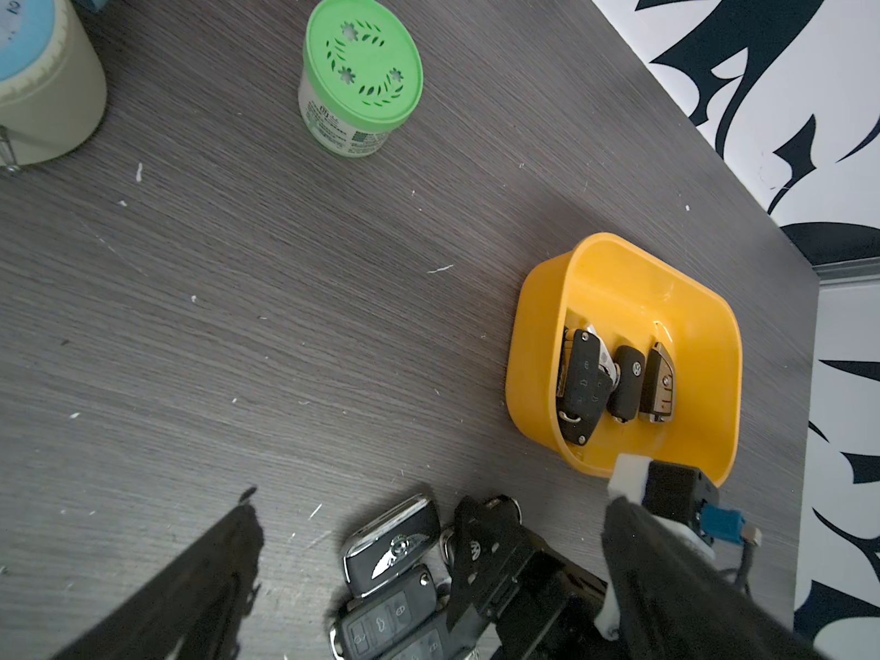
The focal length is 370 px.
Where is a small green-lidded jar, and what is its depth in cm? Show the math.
Pixel: (361, 80)
Edge pixels: (302, 72), (423, 85)
Size in the image = √((423 - 302)² + (85 - 72)²) = 122 px
True size ≈ 6.9 cm
Depth = focal length · true size / size in the image = 370 · 6.9 / 122 = 20.9 cm
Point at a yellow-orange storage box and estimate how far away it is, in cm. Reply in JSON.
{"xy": [537, 319], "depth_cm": 27.1}
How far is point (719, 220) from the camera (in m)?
0.49
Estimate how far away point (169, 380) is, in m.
0.20
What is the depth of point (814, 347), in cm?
60.7
